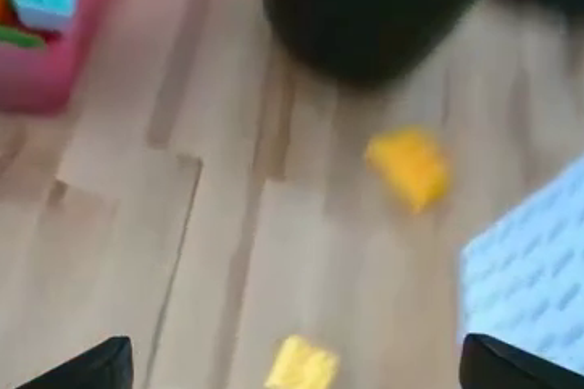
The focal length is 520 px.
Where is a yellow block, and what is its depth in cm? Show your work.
Pixel: (302, 372)
Endpoints: (274, 359), (330, 387)
Apparent size = sqrt((330 - 274)^2 + (387 - 359)^2) = 63 px
Actual size: about 3.5 cm
Depth = focal length * actual size / apparent size = 520 * 3.5 / 63 = 28.9 cm
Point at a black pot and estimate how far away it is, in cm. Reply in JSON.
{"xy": [367, 28], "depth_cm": 34.7}
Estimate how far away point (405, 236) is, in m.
0.371
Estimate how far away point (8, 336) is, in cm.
28.4
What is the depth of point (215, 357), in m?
0.306
